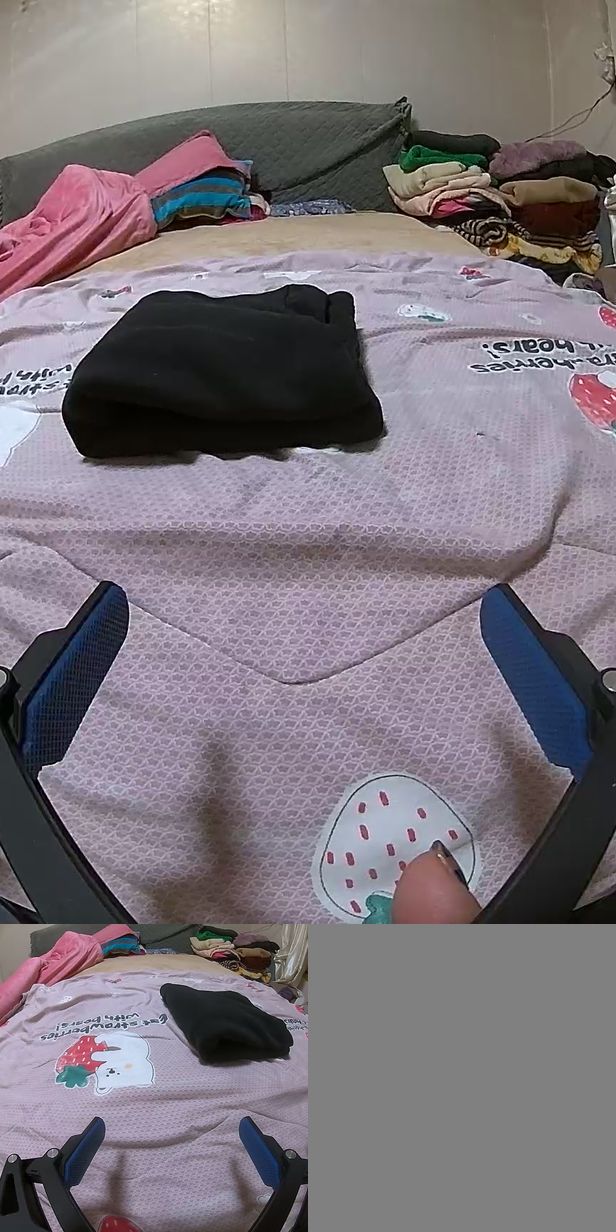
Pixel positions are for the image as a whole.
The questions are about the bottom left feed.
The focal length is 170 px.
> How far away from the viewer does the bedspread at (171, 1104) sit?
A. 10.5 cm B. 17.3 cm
B
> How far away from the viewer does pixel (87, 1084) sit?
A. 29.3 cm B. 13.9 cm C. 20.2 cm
C
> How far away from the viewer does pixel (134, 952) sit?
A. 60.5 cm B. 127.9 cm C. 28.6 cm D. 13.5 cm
B
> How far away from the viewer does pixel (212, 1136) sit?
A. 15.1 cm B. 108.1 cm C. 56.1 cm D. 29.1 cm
A
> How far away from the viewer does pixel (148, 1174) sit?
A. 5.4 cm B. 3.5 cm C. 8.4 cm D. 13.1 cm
D
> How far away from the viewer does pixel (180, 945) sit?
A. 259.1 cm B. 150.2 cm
B
